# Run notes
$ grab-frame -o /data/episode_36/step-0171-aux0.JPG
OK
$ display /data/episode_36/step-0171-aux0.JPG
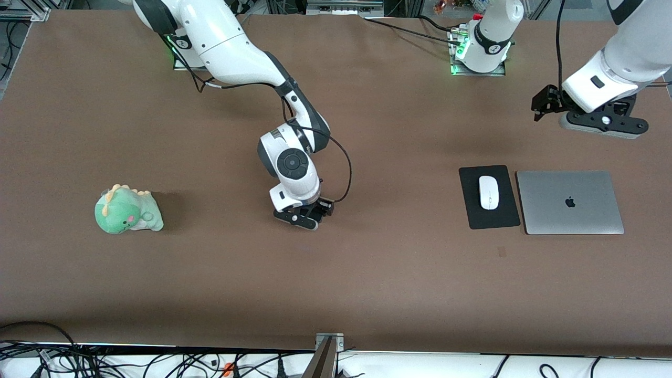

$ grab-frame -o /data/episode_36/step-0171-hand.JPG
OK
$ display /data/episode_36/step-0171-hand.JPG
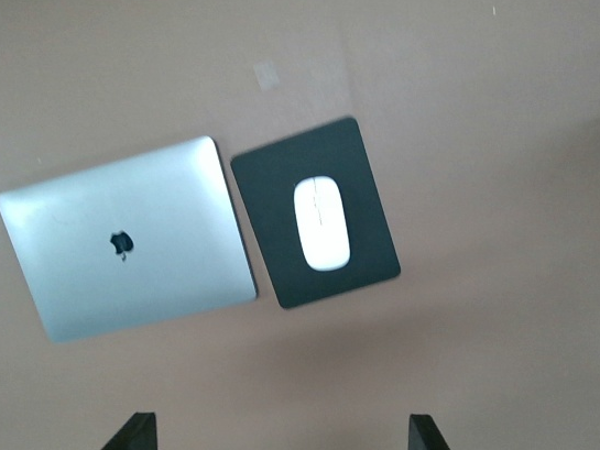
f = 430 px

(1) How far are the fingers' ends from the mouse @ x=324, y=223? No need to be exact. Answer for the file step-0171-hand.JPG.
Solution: The distance separating the mouse @ x=324, y=223 from the fingertips is 15 inches.
